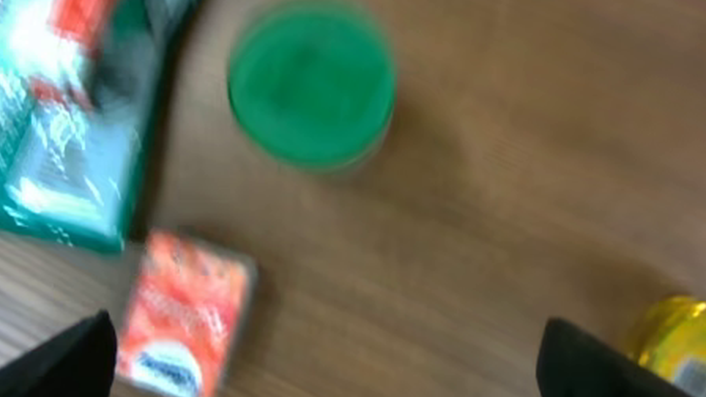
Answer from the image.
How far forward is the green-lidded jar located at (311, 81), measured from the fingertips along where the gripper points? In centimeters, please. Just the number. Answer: 11.6
